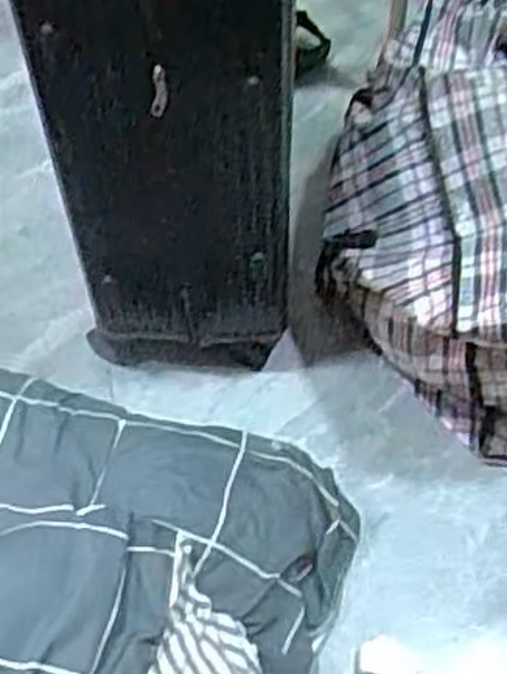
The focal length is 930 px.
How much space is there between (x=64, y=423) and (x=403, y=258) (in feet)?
1.514

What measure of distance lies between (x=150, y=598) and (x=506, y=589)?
0.464 meters

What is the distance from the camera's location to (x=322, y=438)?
123.6 cm

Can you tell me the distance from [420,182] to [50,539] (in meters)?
0.634

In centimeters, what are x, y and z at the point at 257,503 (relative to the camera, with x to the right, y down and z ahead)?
(0.4, 19.6, 107.4)

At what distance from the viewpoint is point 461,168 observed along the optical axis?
3.794 ft

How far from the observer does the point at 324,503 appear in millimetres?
1110

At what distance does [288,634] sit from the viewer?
1.026 m

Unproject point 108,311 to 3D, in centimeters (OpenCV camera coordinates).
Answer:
(-19.2, -3.2, 124.9)

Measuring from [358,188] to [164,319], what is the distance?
313 millimetres

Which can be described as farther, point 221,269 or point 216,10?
point 221,269

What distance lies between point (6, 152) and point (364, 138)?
1.966ft

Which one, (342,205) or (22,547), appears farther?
(342,205)

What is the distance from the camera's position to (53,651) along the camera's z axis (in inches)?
33.47

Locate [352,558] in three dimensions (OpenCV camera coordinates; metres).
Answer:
(0.120, 0.269, 1.103)

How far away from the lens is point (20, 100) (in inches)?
63.44

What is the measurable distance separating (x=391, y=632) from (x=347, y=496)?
0.596 ft

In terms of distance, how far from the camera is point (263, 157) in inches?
40.90

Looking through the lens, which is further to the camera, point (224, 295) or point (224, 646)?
point (224, 295)

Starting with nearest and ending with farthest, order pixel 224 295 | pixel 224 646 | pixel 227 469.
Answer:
pixel 224 646 → pixel 227 469 → pixel 224 295

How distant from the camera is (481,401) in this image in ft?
3.947

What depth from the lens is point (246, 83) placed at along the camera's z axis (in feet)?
3.171

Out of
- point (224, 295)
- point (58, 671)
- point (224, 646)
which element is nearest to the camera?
point (58, 671)
